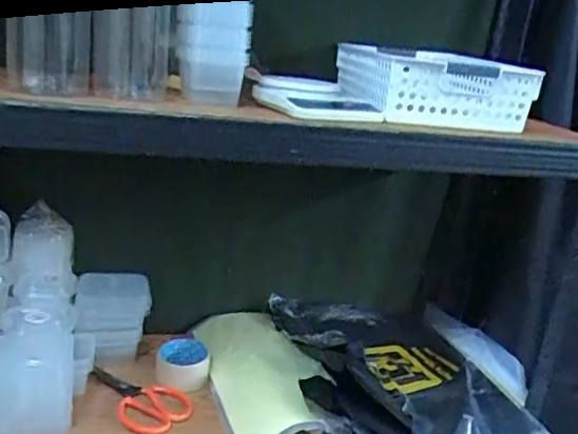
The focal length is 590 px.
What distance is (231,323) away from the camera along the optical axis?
1013 mm

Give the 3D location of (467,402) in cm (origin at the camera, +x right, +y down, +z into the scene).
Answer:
(27.8, 28.9, 91.4)

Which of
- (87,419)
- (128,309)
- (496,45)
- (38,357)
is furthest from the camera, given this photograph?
(496,45)

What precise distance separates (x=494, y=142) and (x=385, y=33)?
0.339m

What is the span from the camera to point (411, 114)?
0.746 metres

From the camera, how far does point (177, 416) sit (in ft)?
2.790

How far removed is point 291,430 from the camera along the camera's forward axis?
794 mm

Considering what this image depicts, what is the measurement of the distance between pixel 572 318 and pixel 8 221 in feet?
2.867

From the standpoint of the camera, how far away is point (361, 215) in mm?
1127

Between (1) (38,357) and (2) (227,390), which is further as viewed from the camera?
(2) (227,390)

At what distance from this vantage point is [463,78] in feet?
2.463

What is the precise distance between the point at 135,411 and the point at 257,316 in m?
0.272

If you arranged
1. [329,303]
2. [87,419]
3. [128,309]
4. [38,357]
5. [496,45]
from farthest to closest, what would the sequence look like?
[329,303] > [496,45] > [128,309] > [87,419] > [38,357]

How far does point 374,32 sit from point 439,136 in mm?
343

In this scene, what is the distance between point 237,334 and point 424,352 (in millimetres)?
338

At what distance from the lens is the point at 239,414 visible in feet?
2.788

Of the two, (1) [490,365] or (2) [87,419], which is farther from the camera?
(1) [490,365]

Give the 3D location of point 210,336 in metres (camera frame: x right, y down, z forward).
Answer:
(-0.133, 0.202, 0.993)

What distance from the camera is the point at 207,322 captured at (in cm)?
103.7

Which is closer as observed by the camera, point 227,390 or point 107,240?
point 227,390

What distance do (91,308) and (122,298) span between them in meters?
0.048

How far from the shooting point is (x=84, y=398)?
0.873 meters

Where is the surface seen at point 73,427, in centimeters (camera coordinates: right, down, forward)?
(-29.8, 29.1, 81.4)
